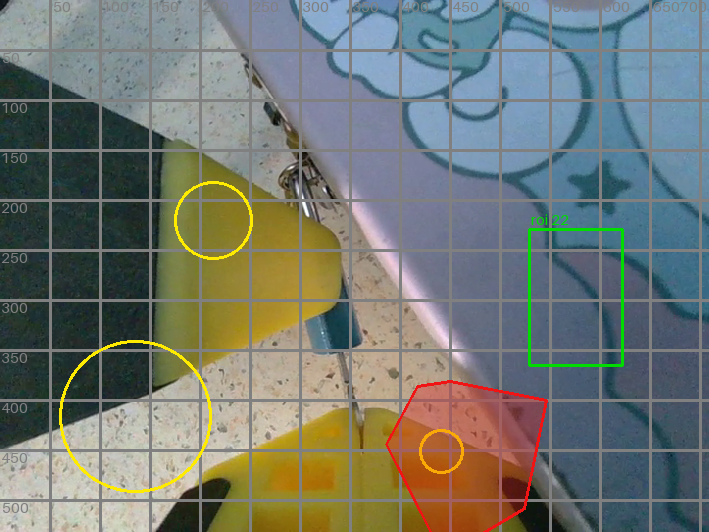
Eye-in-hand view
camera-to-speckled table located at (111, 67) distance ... 257 millimeters
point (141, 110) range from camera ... 234 millimeters
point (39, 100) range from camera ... 54 millimeters
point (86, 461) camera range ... 185 millimeters
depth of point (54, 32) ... 295 millimeters
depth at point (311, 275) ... 79 millimeters
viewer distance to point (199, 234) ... 62 millimeters
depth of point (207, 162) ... 65 millimeters
